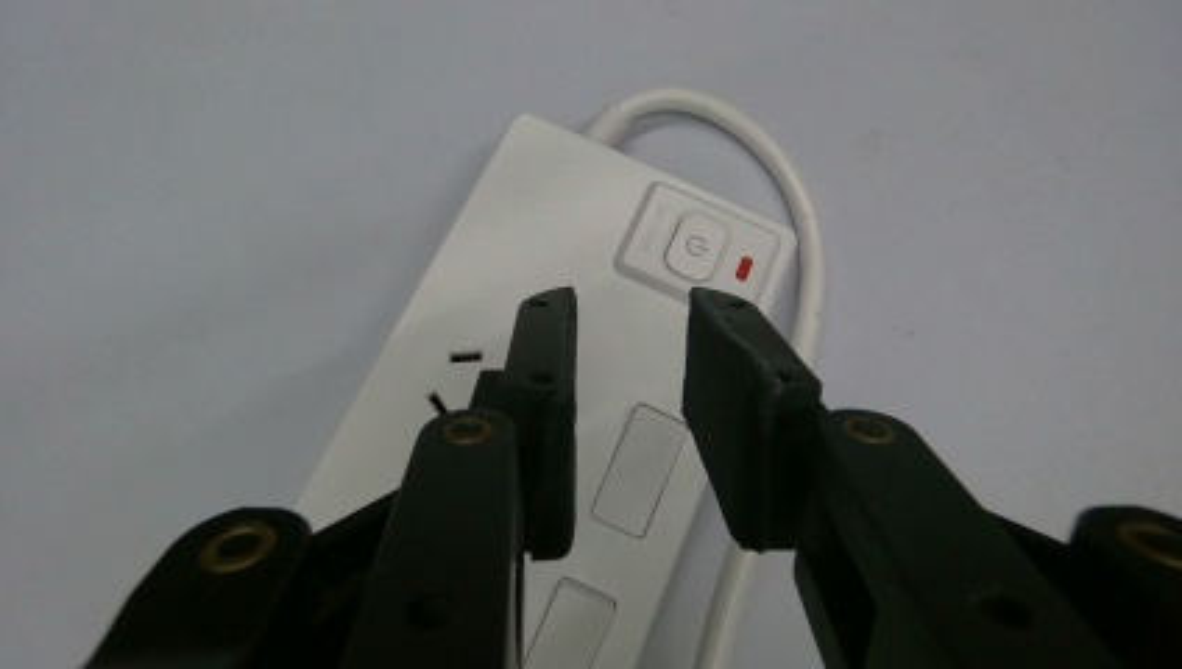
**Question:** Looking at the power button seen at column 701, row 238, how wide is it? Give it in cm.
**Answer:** The estimated width of the power button seen at column 701, row 238 is 1.3 centimeters.

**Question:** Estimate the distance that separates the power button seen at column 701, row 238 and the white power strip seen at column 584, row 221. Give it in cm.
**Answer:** Measured point to point, the power button seen at column 701, row 238 and the white power strip seen at column 584, row 221 are 3.1 centimeters apart.

